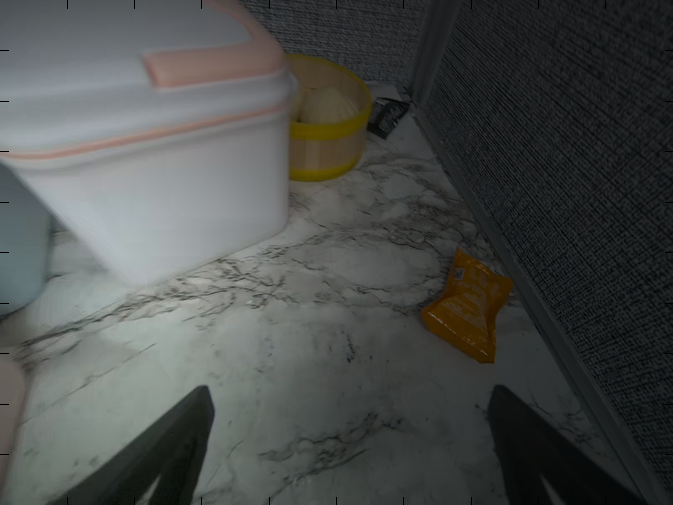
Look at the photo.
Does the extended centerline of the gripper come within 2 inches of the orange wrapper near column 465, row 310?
no
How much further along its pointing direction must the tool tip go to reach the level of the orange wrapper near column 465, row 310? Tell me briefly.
Around 5.5 inches to go.
